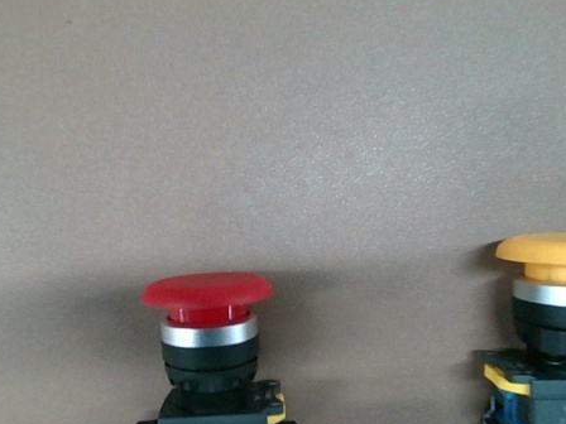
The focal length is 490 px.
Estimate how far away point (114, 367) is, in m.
0.169
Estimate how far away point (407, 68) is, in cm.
15.5
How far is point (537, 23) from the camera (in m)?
0.151
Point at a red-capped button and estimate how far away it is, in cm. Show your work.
Pixel: (212, 299)
Endpoints: (143, 300), (259, 300)
Size in pixels = 259 − 143 = 116 px
Actual size ≈ 3.4 cm
Distance = focal length × actual size / size in pixels = 490 × 3.4 / 116 = 14.4 cm
